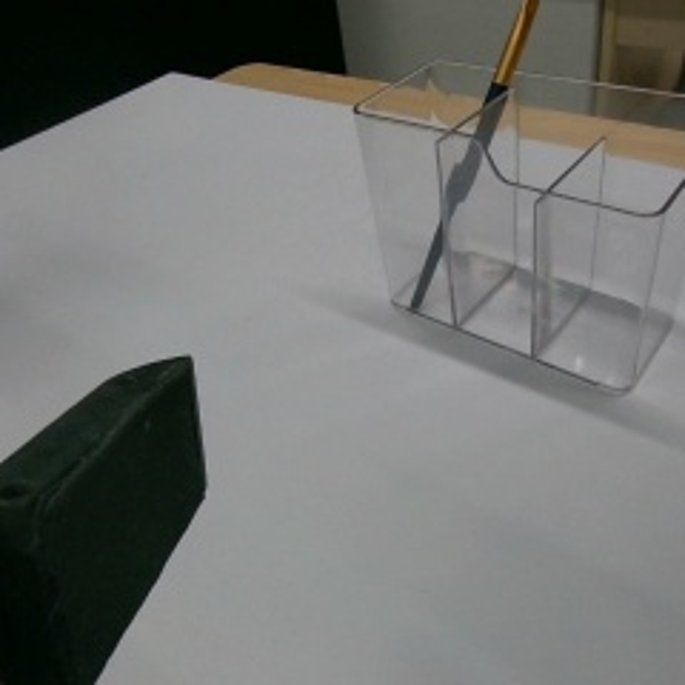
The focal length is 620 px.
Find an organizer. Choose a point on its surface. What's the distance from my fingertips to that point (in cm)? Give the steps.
Where the fingertips would meet: pixel (470, 378), depth ≈ 11.2 cm
Organizer: pixel (535, 204), depth ≈ 21.9 cm
Ahead = object depth - fingertip depth = 21.9 - 11.2 = 10.7 cm
Right of the fingertips ≈ 3.1 cm
Down from the fingertips ≈ -5.5 cm
Distance = sqrt(ahead^2 + right^2 + down^2) = sqrt(10.7^2 + 3.1^2 + (-5.5)^2) = 12.4 cm
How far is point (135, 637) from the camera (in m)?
0.201
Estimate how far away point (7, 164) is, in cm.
50.5
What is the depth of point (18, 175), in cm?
48.6
